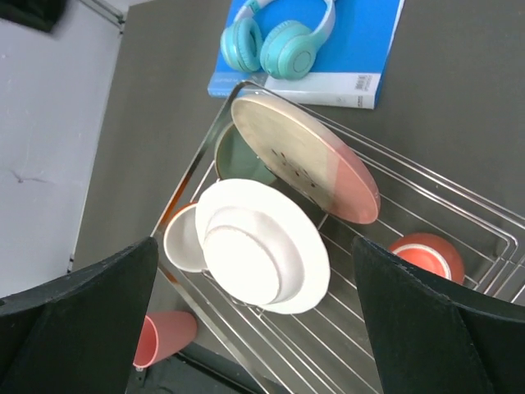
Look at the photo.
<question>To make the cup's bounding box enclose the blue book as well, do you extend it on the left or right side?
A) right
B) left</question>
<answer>A</answer>
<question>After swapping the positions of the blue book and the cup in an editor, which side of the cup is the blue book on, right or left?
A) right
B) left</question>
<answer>B</answer>
